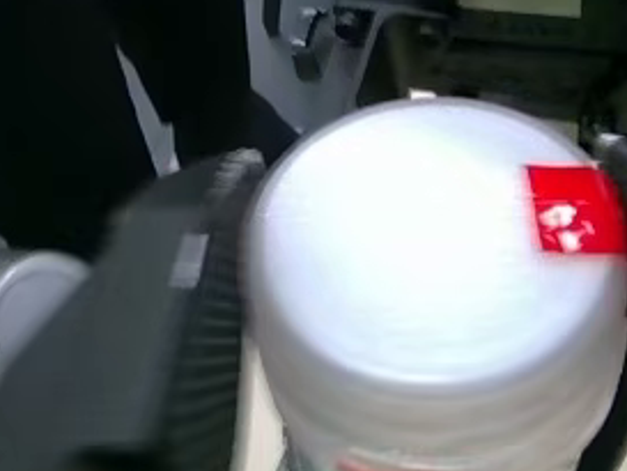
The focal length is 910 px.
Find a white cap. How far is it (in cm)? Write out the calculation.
Pixel: (435, 246)
Opposite edges: (248, 297), (626, 311)
Size in pixels = sqrt((626 - 248)^2 + (311 - 297)^2) = 378 px
Actual size ≈ 3.5 cm
Depth = focal length * actual size / size in pixels = 910 * 3.5 / 378 = 8.4 cm
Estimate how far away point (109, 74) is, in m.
0.78
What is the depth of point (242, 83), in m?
1.01
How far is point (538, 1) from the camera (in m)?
0.13
